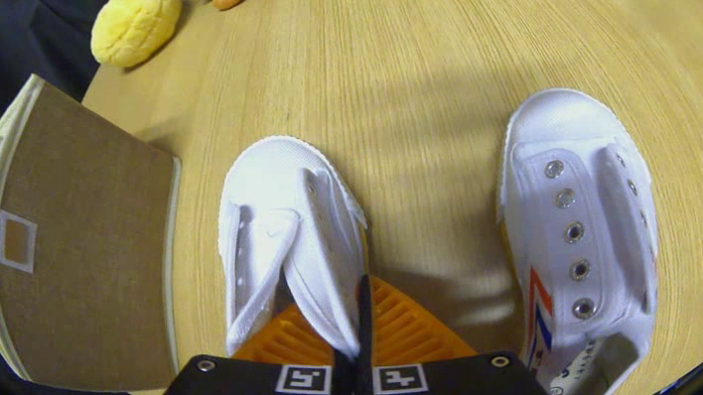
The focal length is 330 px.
How far does the camera sit from pixel (173,27)? In mm, please. Answer in JSON.
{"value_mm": 390}

Measure how far pixel (173,27) and pixel (217,151) are from each other. In mm, please. Answer in JSON.
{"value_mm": 316}

What distance separates pixel (91,194) from the camera? In mm, please. Answer in JSON.
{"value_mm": 188}

